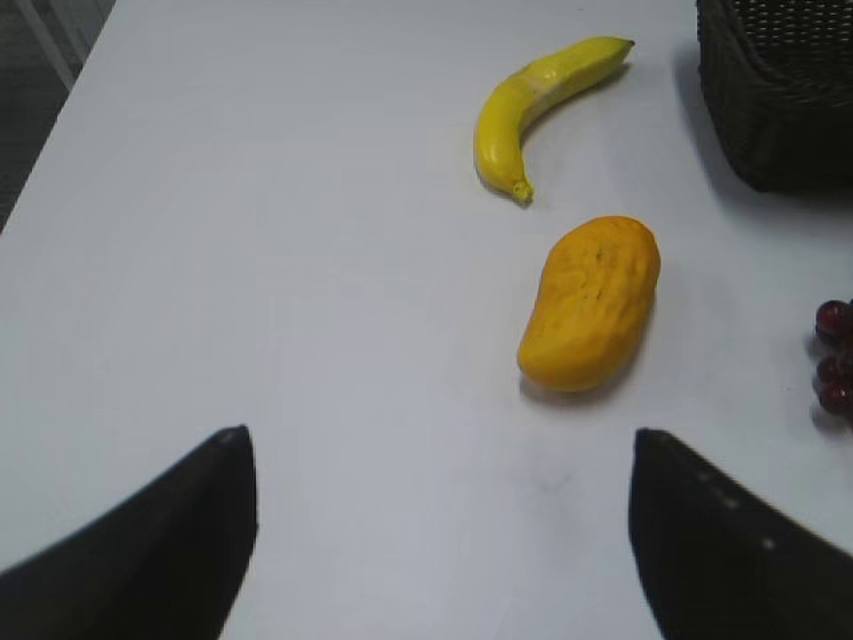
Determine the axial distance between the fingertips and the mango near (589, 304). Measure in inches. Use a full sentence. The forward offset of the mango near (589, 304) from the gripper's fingertips along the approach axis is 7.8 inches.
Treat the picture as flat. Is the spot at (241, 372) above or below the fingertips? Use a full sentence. The spot at (241, 372) appears above the fingertips in the picture.
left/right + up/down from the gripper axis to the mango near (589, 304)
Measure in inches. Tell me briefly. You'd move 2.9 inches to the right and 1.6 inches down.
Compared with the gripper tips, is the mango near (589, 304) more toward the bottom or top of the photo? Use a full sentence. The mango near (589, 304) is nearer the top of the photo than the gripper tips.
